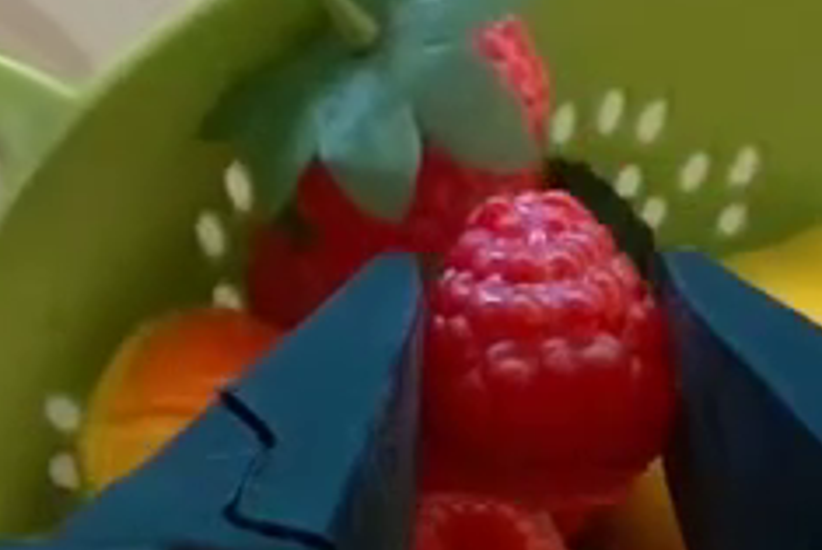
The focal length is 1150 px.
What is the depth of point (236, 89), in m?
0.125
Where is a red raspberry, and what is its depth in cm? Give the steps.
Position in the image: (547, 383)
Edges: (547, 194), (547, 506)
Apparent size = 506 − 194 = 312 px
Actual size ≈ 2.8 cm
Depth = focal length × actual size / apparent size = 1150 × 2.8 / 312 = 10.3 cm
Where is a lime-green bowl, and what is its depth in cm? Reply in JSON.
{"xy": [781, 106], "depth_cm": 15.8}
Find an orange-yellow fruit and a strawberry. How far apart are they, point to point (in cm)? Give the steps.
Orange-yellow fruit: at (190, 352), depth ≈ 12.5 cm
Strawberry: at (383, 124), depth ≈ 11.6 cm
Gap across the image ≈ 3.3 cm
Depth gap = 12.5 − 11.6 = 0.9 cm
Distance = √(gap across the image² + depth gap²) = √(3.3² + 0.9²) = 3.4 cm
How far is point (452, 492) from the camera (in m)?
0.100
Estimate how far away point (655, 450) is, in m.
0.097
